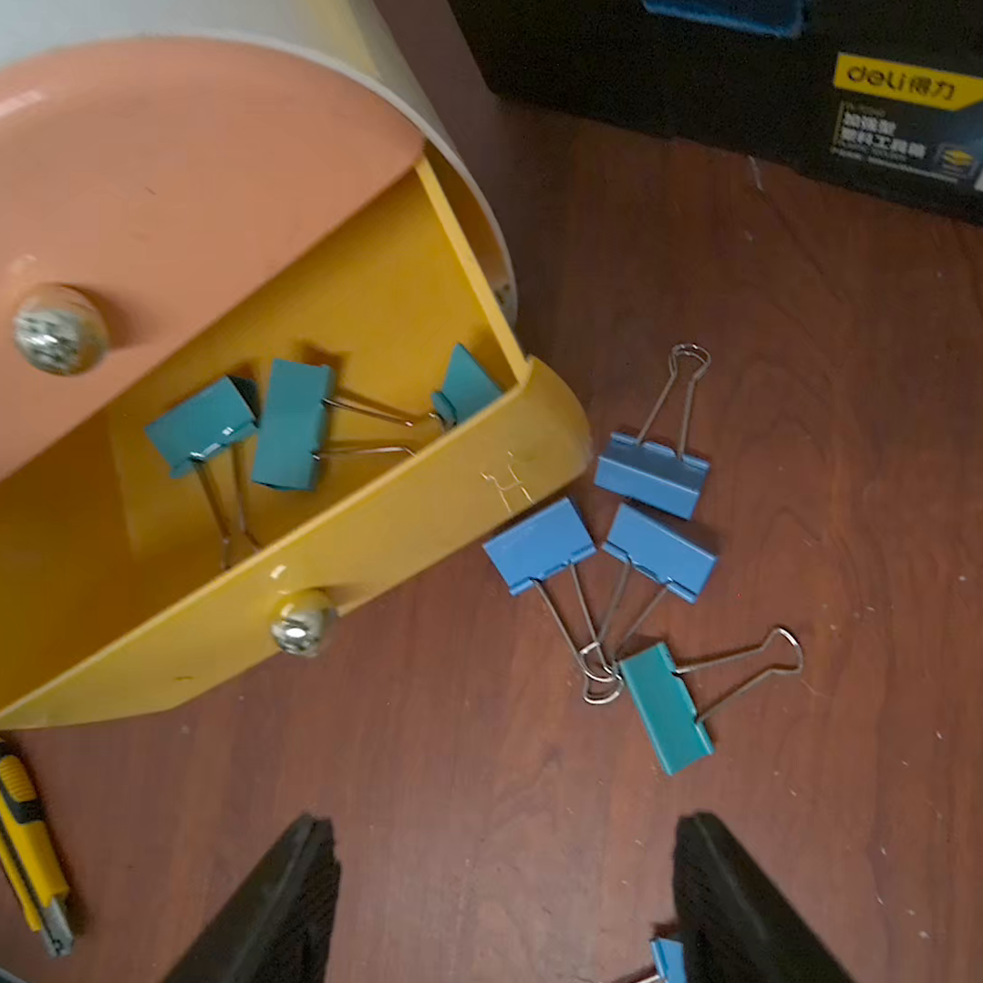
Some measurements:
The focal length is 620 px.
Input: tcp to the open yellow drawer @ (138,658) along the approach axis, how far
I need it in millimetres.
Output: 94
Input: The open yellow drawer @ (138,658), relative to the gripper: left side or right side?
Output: left
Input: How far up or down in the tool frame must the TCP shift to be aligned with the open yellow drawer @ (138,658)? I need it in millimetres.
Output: down: 42
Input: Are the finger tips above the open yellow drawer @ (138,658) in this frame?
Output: no
